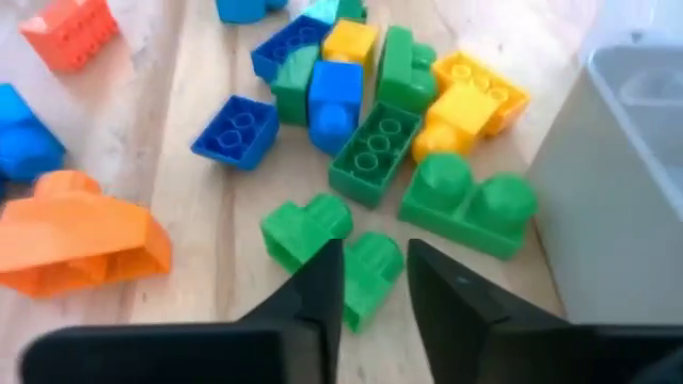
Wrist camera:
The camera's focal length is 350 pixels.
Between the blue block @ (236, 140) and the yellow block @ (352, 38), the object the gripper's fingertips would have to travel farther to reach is the yellow block.
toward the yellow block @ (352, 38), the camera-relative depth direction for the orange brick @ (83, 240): farther
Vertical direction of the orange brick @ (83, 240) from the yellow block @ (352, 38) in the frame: down
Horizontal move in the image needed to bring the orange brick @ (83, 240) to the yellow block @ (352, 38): right.
